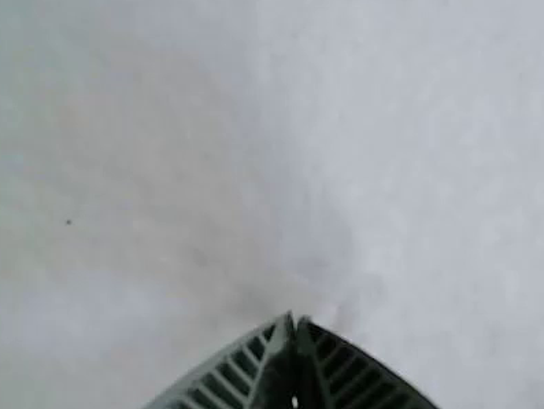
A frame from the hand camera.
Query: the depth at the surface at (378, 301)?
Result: 124 mm.
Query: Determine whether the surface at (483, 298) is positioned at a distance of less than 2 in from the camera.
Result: No.
